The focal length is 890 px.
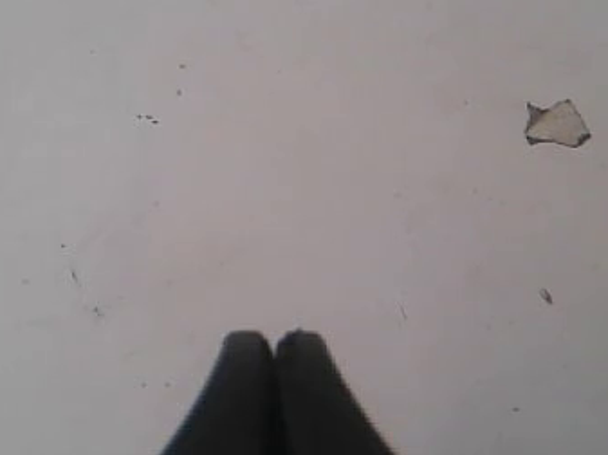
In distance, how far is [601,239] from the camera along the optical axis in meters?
0.25

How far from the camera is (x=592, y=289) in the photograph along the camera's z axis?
0.794 feet

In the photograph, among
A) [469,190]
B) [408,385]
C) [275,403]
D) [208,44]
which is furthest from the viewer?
[208,44]

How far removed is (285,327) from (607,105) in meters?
0.13

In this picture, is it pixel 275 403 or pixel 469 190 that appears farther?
pixel 469 190

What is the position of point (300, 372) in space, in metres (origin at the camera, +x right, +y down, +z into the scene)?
(0.000, 0.017, 0.104)

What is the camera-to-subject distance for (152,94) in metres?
0.30

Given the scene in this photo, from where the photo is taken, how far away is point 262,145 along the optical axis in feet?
0.92

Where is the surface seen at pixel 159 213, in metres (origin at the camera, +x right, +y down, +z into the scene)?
(-0.043, -0.004, 0.264)

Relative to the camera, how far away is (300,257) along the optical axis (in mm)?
252

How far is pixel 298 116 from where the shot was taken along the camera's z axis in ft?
0.94

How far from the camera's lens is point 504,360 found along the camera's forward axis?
0.23 m

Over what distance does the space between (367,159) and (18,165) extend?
0.363ft

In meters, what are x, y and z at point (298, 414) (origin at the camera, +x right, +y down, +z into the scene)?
(-0.001, 0.019, 0.094)

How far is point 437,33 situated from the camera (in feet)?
1.01

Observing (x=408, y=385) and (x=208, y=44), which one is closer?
(x=408, y=385)

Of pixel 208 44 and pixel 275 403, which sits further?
pixel 208 44

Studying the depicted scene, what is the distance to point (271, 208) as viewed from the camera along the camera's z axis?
264 mm

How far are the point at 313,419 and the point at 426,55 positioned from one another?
0.748 feet

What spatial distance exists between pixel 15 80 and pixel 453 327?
0.17m

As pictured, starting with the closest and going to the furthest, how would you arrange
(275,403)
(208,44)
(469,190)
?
1. (275,403)
2. (469,190)
3. (208,44)

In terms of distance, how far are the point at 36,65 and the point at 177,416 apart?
0.15 metres

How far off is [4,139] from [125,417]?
0.11m
